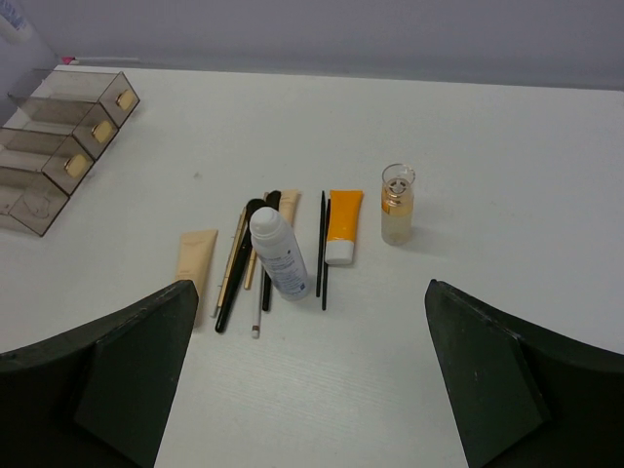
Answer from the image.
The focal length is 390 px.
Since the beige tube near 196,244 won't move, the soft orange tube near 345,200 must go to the left in the image to meet it.
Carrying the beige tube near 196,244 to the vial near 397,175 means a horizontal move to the right in the frame.
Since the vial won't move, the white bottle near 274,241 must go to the right in the image to meet it.
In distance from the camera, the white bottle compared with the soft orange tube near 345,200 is closer.
